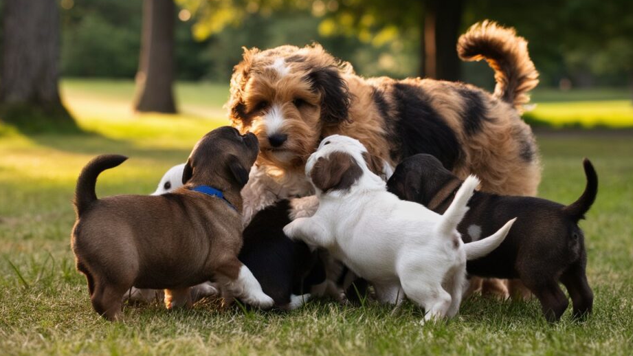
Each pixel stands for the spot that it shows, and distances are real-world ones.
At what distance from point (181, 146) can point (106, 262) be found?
15.0 meters

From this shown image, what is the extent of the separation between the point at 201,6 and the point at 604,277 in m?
21.5

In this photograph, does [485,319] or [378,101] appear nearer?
[485,319]

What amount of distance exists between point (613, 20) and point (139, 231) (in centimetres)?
2119

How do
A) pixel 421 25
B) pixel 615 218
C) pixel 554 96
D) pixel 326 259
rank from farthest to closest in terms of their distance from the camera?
pixel 554 96 → pixel 421 25 → pixel 615 218 → pixel 326 259

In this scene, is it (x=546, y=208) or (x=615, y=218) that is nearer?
(x=546, y=208)

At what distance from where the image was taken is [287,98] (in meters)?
5.20

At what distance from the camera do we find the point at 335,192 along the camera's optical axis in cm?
479

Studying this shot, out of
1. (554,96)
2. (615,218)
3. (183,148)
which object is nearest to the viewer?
(615,218)

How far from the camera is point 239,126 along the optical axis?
5.47 metres

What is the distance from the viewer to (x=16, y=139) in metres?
17.9

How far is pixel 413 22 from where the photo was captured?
24260 mm

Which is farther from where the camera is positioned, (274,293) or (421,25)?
(421,25)

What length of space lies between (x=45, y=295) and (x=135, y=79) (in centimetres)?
5739

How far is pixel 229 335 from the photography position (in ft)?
13.2

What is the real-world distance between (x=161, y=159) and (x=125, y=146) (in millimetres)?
3052

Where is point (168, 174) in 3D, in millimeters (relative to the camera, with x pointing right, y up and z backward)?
(-1055, 27, -5782)

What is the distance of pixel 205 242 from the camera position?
4.52 metres

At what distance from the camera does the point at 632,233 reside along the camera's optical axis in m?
8.28

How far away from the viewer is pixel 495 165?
590 cm

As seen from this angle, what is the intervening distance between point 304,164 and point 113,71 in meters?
59.2

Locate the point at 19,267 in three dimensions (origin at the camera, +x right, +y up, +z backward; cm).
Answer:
(-217, -65, -589)

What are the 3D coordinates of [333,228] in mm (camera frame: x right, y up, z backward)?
(100, -293, -4713)
